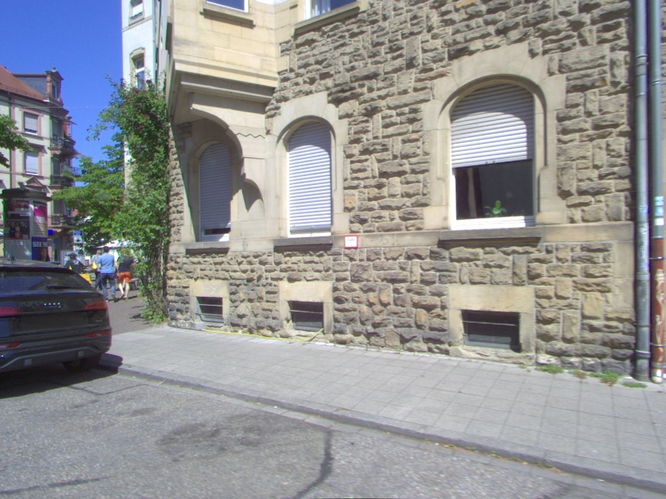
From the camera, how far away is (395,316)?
6325 millimetres

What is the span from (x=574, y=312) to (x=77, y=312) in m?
6.40

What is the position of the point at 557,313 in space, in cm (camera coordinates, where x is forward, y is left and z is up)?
(507, -288, -79)

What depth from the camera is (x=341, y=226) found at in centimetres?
696

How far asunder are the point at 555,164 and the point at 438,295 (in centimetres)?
231

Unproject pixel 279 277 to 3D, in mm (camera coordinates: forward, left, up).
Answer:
(7583, 984, -510)

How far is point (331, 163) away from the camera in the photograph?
7.33 meters

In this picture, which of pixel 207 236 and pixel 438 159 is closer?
pixel 438 159

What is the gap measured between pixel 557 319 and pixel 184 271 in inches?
287

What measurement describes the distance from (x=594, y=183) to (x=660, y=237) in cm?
95

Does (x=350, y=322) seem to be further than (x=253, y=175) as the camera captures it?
No

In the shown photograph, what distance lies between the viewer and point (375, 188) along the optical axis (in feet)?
21.7

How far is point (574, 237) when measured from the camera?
16.4 feet

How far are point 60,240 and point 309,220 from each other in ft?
145

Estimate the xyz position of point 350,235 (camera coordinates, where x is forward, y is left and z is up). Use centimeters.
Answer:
(677, -30, 21)

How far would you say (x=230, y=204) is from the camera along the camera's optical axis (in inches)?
342

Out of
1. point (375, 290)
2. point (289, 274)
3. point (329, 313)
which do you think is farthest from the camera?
point (289, 274)

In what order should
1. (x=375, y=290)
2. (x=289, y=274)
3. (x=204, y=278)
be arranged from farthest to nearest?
(x=204, y=278)
(x=289, y=274)
(x=375, y=290)

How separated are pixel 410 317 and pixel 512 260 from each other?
5.62ft

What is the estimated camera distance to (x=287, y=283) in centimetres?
751

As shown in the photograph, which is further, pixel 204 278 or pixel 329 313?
pixel 204 278

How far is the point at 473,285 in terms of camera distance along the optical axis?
18.6 feet

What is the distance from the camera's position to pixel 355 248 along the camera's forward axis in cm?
673
